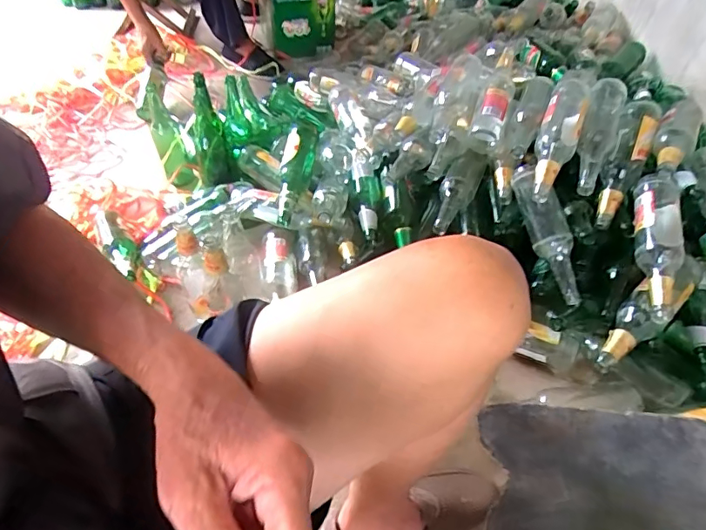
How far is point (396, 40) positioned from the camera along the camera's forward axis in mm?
1653

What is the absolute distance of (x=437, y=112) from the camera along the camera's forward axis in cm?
103.1

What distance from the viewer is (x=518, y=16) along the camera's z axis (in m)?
1.68

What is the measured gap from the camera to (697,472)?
50.5cm

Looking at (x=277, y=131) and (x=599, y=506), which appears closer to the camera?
(x=599, y=506)

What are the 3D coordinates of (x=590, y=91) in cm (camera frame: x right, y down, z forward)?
(48.2, -35.2, 100.9)

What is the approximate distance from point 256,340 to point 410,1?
221.3 cm

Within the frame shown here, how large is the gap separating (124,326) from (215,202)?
0.89 m

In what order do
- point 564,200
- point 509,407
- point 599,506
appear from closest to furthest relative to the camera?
point 599,506, point 509,407, point 564,200

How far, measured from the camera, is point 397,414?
384mm

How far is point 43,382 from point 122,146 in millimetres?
1299

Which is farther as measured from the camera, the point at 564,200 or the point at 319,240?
the point at 319,240

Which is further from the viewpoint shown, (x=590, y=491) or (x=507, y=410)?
(x=507, y=410)

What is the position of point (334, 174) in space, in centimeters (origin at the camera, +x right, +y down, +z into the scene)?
(-3.7, -18.1, 100.2)

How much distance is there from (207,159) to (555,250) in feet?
2.69

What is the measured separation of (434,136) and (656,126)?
1.367 feet

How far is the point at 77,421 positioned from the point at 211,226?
69.1 cm

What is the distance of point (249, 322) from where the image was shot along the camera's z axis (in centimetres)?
39.9

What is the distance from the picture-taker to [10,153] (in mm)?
344

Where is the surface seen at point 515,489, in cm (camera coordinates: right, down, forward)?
(15.8, 21.8, 48.4)

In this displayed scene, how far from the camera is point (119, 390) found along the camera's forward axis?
394mm

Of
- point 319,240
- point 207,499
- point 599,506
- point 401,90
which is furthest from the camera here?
point 401,90

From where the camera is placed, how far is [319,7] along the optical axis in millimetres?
1903
